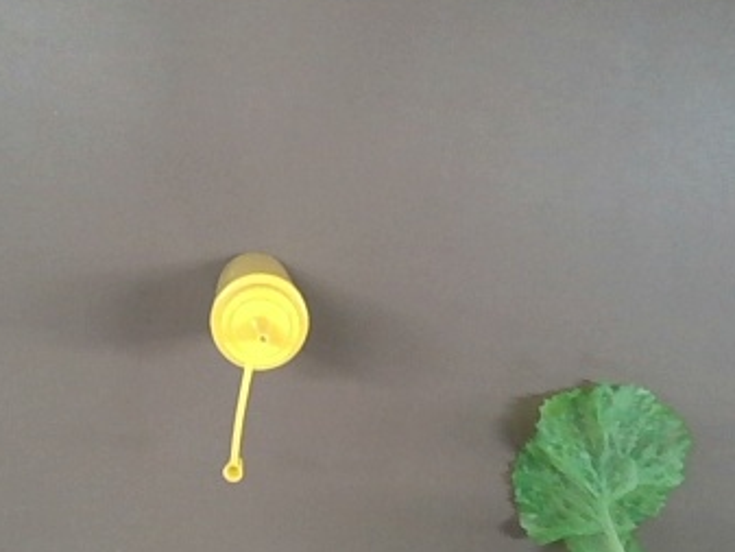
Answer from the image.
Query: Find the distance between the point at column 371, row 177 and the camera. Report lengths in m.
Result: ~0.547 m
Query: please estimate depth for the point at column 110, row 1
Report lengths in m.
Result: ~0.512 m
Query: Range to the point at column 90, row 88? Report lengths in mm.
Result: ~516 mm
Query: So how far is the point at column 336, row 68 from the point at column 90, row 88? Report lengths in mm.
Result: ~156 mm
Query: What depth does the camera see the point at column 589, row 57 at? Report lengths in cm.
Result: ~55.7 cm
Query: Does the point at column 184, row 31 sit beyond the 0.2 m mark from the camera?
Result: yes
